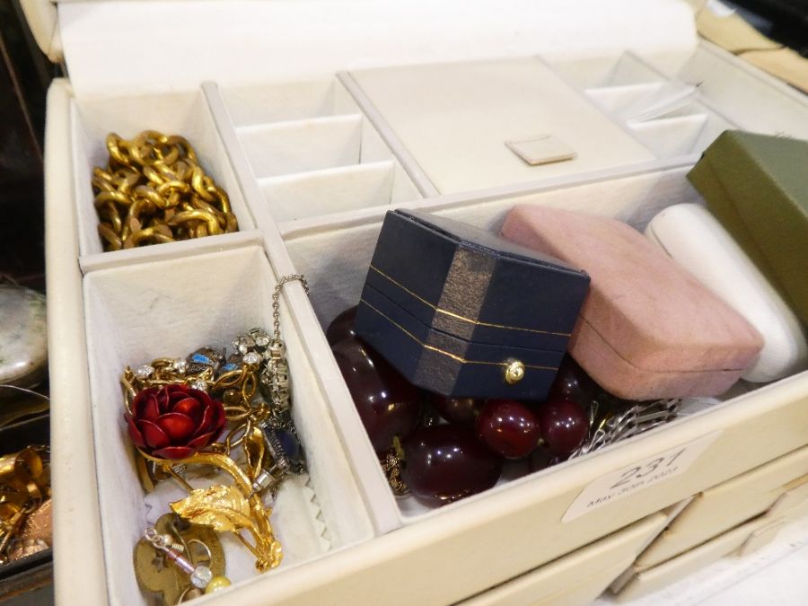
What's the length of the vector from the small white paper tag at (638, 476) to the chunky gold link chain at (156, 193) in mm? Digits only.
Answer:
179
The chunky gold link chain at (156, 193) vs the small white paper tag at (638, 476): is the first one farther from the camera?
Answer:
yes
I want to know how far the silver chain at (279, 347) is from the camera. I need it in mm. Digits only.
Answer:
222
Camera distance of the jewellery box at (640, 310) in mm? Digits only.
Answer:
211
